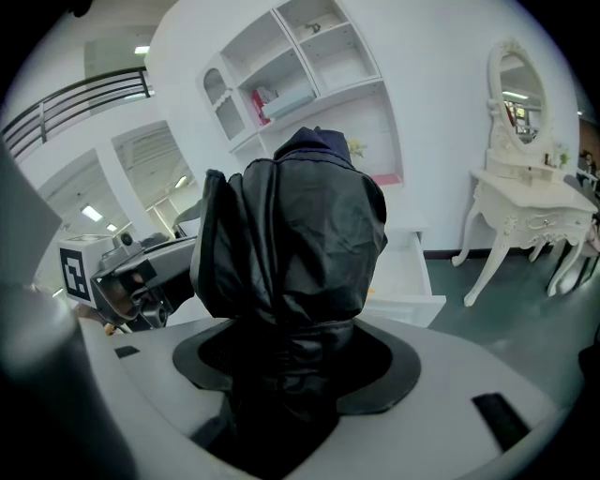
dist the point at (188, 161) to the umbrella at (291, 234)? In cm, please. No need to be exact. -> 213
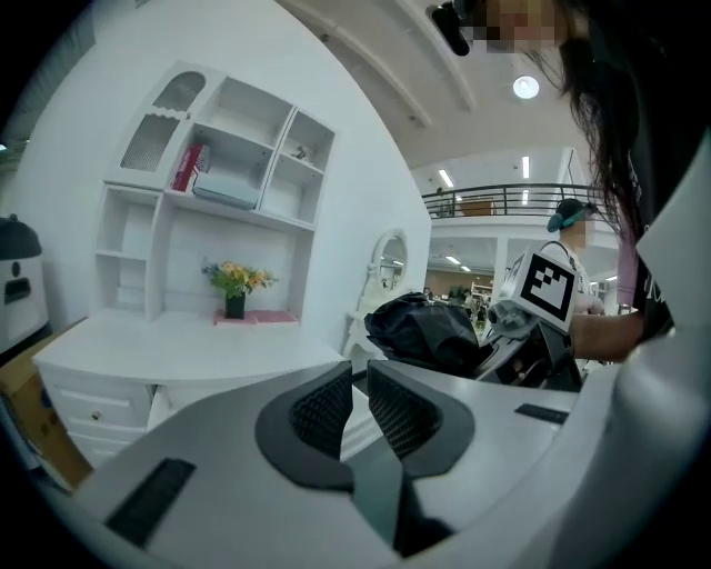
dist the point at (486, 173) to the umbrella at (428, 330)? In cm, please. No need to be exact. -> 635
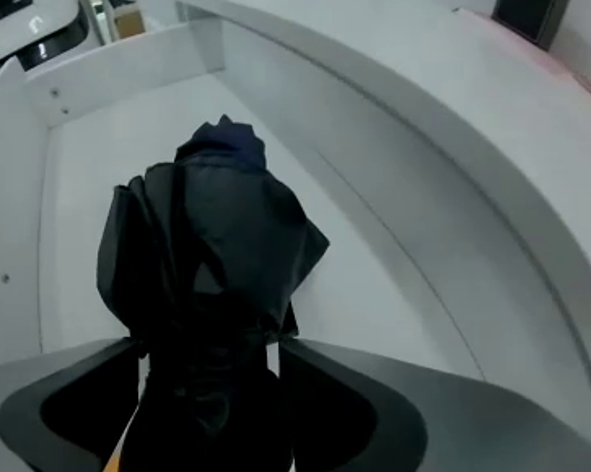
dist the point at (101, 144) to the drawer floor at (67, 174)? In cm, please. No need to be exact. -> 6
